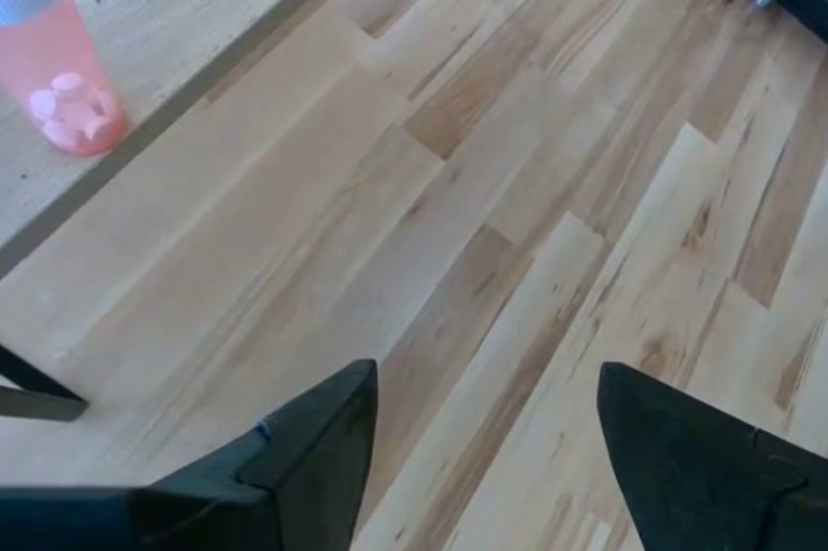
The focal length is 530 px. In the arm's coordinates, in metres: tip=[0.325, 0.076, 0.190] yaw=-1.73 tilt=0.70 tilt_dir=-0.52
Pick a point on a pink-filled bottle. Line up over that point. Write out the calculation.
Pink-filled bottle: at (28, 33)
Spot straight below the gripper: (368, 432)
Gap right in the picture ~ -0.102 m
Gap up in the picture ~ 0.073 m
Picture right, in the arm's axes = (cos(yaw), sin(yaw)) = (cos(-1.73), sin(-1.73)) = (-0.159, -0.987)
Picture up, in the arm's axes = (-sin(yaw), cos(yaw)) = (0.987, -0.159)
Move = gap right * picture right + gap up * picture up = -0.102 * (-0.159, -0.987) + 0.073 * (0.987, -0.159) = (0.088, 0.089) m
Target = tip + move = (0.325, 0.076) + (0.088, 0.089) = (0.413, 0.165) m
Length of the move = sqrt(0.088**2 + 0.089**2) = 0.125 m
Lined up before moving (within 0.02 m)? 0.125 >= 0.02, so no
